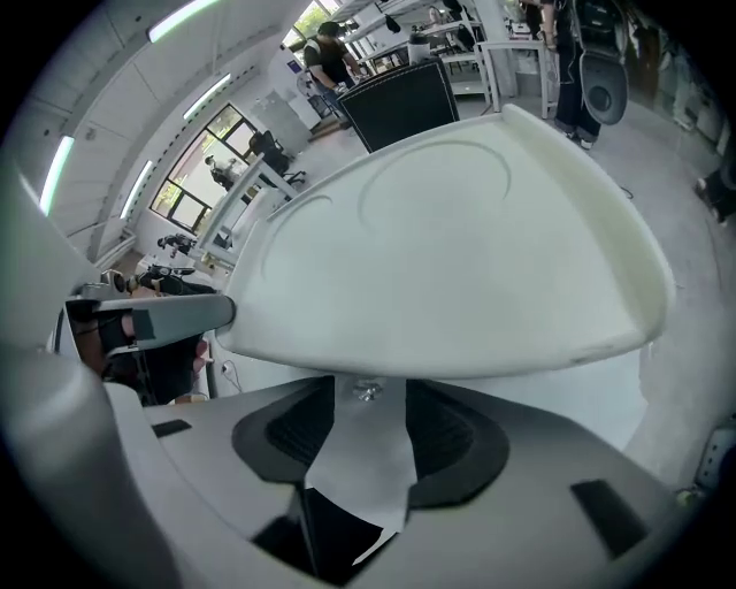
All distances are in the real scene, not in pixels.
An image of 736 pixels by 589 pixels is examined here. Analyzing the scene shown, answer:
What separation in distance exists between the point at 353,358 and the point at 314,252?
0.067 m

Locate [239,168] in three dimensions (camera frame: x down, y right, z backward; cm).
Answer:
(-327.5, -343.4, -331.7)

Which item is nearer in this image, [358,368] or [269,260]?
[358,368]

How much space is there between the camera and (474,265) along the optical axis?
5.3 centimetres

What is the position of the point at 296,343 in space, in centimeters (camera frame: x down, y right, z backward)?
(2.4, -3.6, -7.9)

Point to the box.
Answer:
[708,127]

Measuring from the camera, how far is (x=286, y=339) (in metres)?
0.083

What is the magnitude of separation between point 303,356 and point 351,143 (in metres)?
3.191

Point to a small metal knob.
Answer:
(366, 392)

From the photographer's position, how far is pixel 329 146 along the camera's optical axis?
2.617 meters

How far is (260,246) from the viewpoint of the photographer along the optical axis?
0.495 feet

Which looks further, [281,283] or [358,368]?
[281,283]

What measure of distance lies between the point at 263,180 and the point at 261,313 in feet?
5.545

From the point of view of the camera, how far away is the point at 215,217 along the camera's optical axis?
640 mm

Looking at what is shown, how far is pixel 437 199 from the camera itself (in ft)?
0.232

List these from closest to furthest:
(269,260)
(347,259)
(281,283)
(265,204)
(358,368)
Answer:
1. (358,368)
2. (347,259)
3. (281,283)
4. (269,260)
5. (265,204)

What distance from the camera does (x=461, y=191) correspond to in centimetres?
6.6

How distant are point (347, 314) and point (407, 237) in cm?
4.1

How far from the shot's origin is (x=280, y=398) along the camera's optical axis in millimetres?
61
